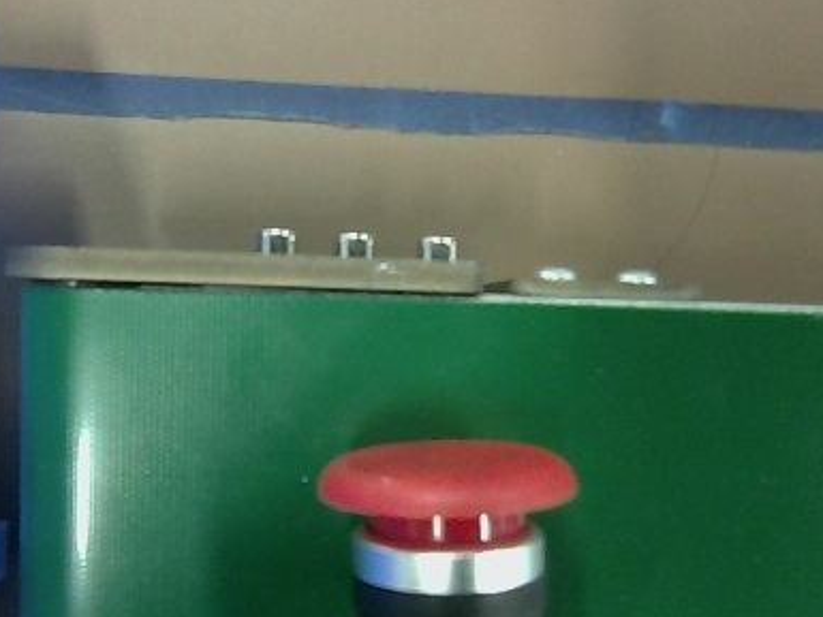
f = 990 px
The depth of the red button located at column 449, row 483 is 0.147 m.
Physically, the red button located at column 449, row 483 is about 0.040 m in length.
